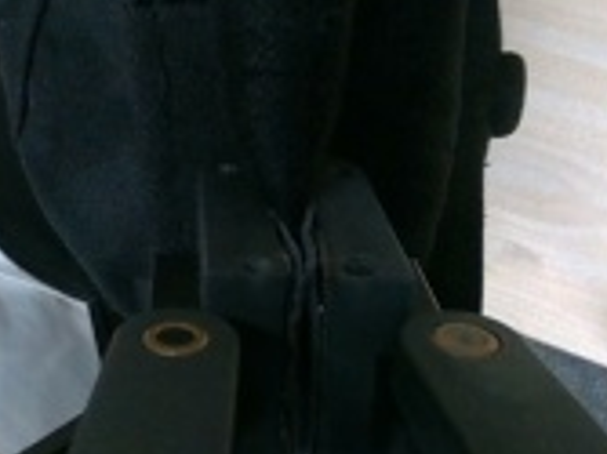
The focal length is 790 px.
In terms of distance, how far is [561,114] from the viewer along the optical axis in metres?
0.294

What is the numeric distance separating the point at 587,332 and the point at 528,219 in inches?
2.00

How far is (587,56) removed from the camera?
28.4cm

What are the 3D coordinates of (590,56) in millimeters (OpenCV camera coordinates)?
(99, -60, 284)

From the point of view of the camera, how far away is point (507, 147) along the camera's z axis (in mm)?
302

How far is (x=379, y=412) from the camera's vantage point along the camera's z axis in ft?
0.276

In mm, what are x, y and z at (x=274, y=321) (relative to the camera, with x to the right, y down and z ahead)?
(-3, 10, 83)

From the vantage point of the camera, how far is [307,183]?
9.7 cm

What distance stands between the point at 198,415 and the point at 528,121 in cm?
25.6

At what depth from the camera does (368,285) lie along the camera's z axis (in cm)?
7.9

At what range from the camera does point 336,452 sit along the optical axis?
0.086 metres

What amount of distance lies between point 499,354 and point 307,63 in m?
0.040

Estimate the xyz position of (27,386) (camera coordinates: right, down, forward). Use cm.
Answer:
(-14.0, 8.1, 39.3)

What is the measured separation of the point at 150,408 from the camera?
0.063m

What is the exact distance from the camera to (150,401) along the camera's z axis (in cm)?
6.4

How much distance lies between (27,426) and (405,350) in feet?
1.135
